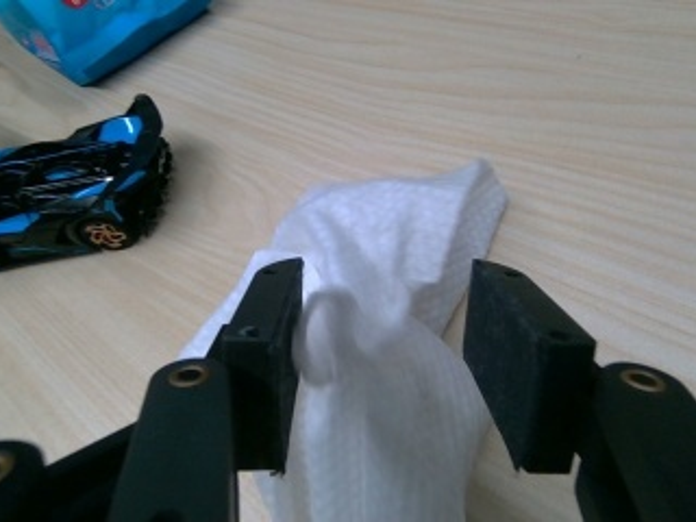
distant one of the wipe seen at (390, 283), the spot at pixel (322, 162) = spot at pixel (322, 162)
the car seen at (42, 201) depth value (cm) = 21
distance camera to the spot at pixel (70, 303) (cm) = 21
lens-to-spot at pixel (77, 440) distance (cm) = 17
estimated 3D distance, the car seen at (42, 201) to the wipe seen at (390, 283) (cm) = 16
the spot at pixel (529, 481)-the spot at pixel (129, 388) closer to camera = spot at pixel (529, 481)
